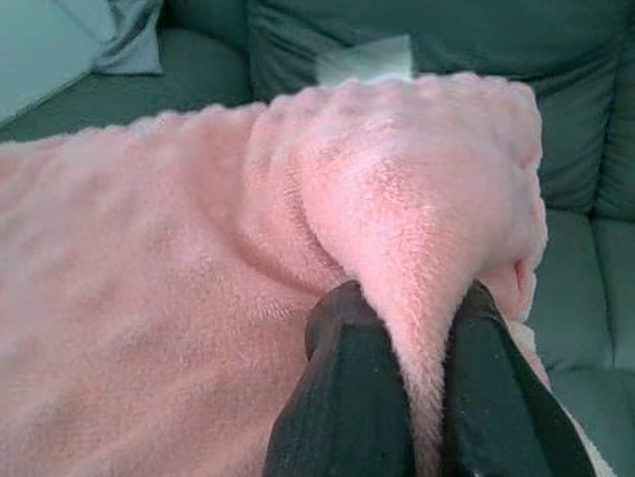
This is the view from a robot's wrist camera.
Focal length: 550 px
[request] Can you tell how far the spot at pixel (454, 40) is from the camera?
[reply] The spot at pixel (454, 40) sits 675 millimeters from the camera.
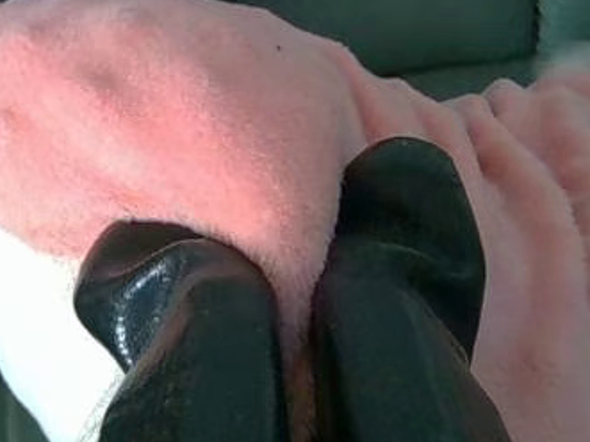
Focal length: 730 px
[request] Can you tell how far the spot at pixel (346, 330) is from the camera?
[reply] The spot at pixel (346, 330) sits 73 millimeters from the camera.
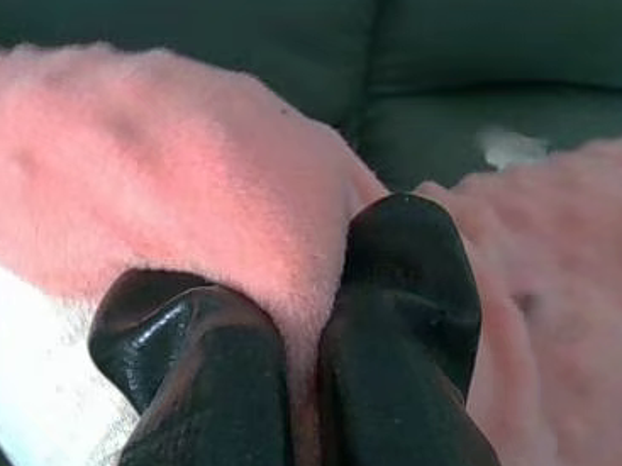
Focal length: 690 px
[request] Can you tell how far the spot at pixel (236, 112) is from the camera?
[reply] The spot at pixel (236, 112) sits 111 millimeters from the camera.
